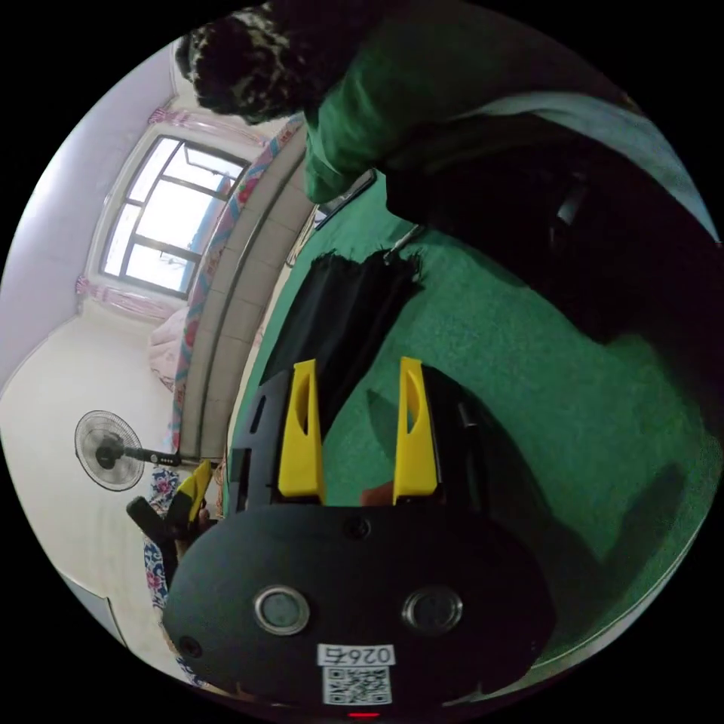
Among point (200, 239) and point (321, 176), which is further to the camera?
point (200, 239)

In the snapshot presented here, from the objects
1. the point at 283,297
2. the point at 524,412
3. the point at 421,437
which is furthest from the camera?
the point at 283,297

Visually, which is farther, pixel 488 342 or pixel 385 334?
pixel 385 334

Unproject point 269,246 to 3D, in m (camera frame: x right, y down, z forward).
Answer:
(-0.493, -0.624, 0.938)

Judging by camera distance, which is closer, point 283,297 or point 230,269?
point 283,297

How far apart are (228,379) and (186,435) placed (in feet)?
1.86

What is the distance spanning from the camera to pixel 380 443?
0.585ft

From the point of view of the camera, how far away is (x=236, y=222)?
30.95 inches

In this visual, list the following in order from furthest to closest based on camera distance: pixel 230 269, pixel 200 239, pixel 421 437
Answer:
1. pixel 200 239
2. pixel 230 269
3. pixel 421 437

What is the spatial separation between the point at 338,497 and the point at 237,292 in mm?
1134

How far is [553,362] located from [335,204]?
18.98 inches

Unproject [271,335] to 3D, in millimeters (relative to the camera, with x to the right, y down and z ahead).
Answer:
(-239, -78, 508)

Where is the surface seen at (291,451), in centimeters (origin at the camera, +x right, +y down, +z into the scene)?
(-2.6, 3.0, 6.9)

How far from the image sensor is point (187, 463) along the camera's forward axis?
117.7cm

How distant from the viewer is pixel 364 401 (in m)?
0.20

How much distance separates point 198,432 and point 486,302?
169.4 centimetres

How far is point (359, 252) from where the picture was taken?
0.917 ft

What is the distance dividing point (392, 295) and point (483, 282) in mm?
85

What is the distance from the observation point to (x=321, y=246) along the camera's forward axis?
15.51 inches

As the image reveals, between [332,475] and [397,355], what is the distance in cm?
15.0

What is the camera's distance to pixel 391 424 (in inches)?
6.90

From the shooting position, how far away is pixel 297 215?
3.029 feet

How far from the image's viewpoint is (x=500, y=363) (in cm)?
12.1
